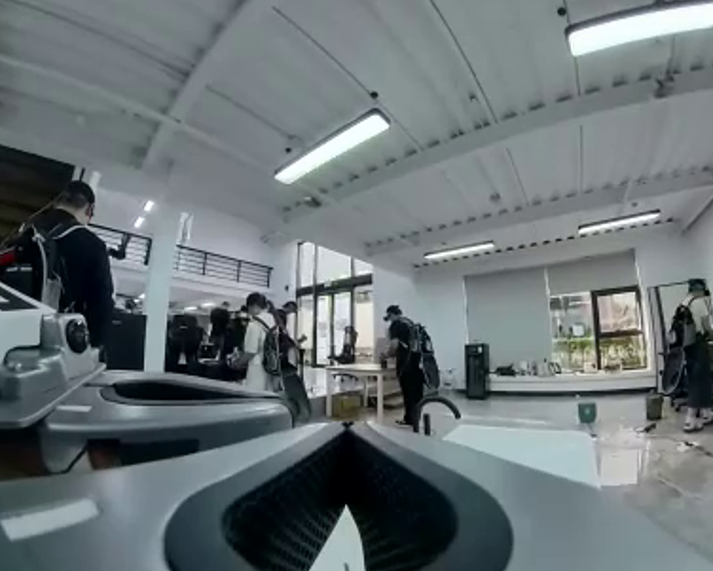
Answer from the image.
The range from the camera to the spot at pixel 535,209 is 345.3 cm.
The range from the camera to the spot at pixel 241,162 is 271.5 cm.
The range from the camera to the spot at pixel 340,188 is 320.1 cm.
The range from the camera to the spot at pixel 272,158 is 268.9 cm.
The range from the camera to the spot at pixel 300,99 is 197.3 cm.
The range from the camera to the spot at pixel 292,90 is 187.8 cm.
